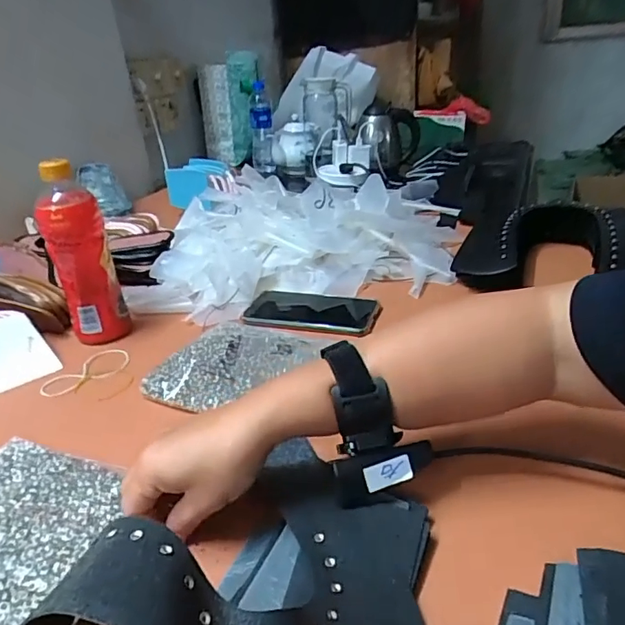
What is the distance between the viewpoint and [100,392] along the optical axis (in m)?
0.521

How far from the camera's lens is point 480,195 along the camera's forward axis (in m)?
0.847

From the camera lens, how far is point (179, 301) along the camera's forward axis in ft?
2.209

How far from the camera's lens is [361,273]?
678 millimetres

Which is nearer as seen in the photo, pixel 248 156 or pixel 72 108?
pixel 72 108

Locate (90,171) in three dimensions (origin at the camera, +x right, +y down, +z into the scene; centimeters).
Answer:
(-43.1, -27.3, 99.0)

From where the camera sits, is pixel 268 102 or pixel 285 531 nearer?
pixel 285 531

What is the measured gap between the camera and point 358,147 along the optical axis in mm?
1067

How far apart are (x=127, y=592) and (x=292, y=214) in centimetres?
59.6

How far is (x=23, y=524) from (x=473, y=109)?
1397mm

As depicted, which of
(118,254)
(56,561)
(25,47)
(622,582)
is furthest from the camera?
(25,47)

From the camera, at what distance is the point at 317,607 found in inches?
10.63

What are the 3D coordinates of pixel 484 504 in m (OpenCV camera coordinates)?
(0.120, 0.134, 0.356)

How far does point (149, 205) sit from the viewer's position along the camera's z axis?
41.30 inches

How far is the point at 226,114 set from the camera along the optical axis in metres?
1.283

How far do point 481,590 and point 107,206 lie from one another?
884 mm

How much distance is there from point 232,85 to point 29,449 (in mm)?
1030

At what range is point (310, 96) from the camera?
3.573ft

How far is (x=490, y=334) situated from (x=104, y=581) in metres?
0.249

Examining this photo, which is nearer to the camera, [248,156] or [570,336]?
[570,336]

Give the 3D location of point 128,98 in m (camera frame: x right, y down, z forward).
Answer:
(-0.397, -0.461, 1.098)

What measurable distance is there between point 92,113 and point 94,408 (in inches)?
34.13

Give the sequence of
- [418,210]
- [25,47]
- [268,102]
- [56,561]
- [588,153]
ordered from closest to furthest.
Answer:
[56,561] → [418,210] → [25,47] → [268,102] → [588,153]
